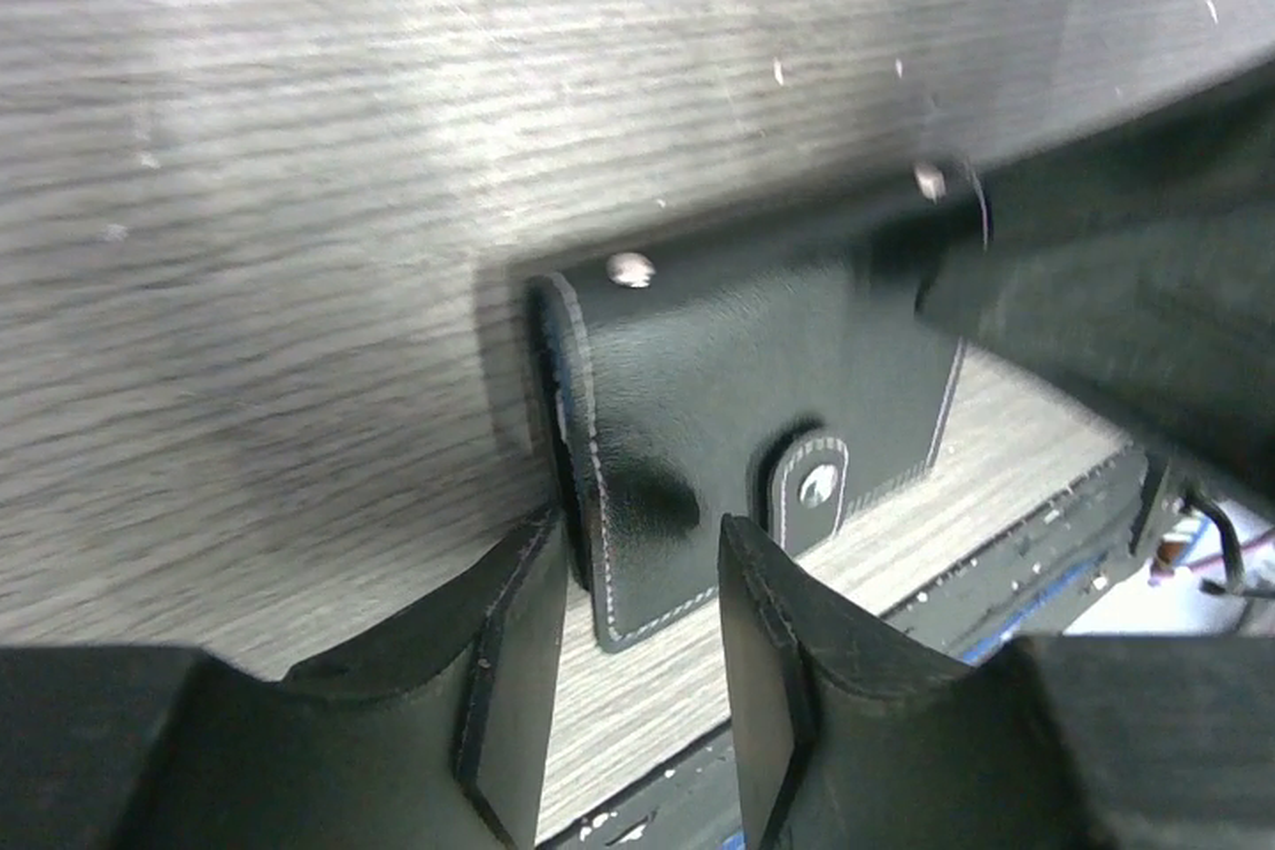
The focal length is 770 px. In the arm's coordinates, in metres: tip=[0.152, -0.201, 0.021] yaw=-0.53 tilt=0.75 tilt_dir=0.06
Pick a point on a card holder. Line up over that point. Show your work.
Card holder: pixel (748, 376)
Spot straight below the gripper: (635, 520)
Error right in the image ≈ 0.022 m
Error up in the image ≈ 0.027 m
Image right, in the arm's axes = (cos(yaw), sin(yaw)) = (cos(-0.53), sin(-0.53)) = (0.863, -0.506)
Image up, in the arm's axes = (-sin(yaw), cos(yaw)) = (0.506, 0.863)
Move = error right × image right + error up × image up = 0.022 × (0.863, -0.506) + 0.027 × (0.506, 0.863) = (0.033, 0.012) m
Target = tip + move = (0.152, -0.201) + (0.033, 0.012) = (0.185, -0.189) m
Distance to move = √(0.033² + 0.012²) = 0.035 m
Lined up already (within 0.02 m)? 0.035 ≥ 0.02, so no
